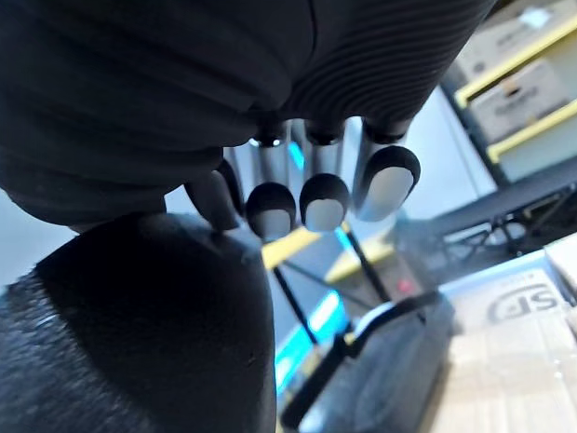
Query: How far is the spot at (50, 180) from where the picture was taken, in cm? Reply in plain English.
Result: The distance from the camera to the spot at (50, 180) is 6.8 cm.
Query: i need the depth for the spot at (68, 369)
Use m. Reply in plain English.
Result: Looking through the camera, the spot at (68, 369) is about 0.065 m away.
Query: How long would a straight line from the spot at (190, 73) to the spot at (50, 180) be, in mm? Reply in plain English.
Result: Between the spot at (190, 73) and the spot at (50, 180), the distance is 47 mm.
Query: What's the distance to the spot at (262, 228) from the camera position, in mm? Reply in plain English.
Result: The distance from the camera to the spot at (262, 228) is 109 mm.
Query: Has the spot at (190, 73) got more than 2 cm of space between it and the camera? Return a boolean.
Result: true
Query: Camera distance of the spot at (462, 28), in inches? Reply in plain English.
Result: From the lens, the spot at (462, 28) is about 2.4 in away.
